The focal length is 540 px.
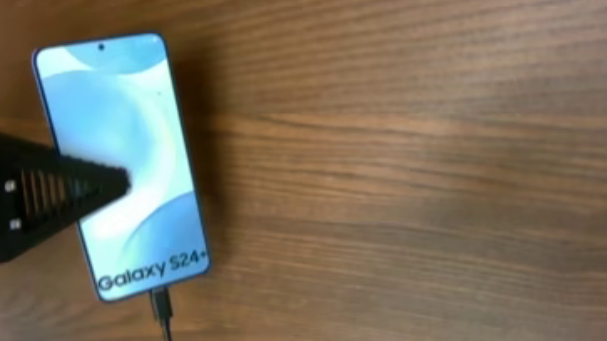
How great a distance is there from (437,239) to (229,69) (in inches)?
7.24

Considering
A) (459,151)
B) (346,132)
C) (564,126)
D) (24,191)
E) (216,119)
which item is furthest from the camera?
(216,119)

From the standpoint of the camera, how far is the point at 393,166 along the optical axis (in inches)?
13.84

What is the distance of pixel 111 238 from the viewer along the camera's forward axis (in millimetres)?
325

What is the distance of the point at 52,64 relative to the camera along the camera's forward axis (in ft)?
1.00

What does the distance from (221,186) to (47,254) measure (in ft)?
0.63

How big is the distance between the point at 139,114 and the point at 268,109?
0.09 m

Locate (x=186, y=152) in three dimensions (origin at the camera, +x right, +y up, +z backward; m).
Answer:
(-0.073, 0.011, -0.338)

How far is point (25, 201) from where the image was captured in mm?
293

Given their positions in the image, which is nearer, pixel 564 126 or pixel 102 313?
pixel 564 126

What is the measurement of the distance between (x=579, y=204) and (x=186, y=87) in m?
0.27

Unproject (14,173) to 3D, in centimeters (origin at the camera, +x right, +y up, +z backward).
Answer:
(-15.2, -0.1, -28.2)

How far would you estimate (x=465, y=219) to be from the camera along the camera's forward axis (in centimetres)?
33.9

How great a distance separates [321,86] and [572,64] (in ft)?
0.49

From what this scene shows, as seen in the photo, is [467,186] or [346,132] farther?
[346,132]

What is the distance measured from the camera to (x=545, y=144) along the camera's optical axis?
317 millimetres

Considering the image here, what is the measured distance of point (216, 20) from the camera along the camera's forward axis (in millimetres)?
386

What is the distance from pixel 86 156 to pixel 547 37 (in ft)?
0.89

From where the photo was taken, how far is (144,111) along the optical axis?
325mm

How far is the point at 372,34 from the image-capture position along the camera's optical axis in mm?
347

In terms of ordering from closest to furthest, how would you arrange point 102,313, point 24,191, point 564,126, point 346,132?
point 24,191 < point 564,126 < point 346,132 < point 102,313

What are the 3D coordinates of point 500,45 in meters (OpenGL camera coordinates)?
(0.115, 0.072, -0.321)
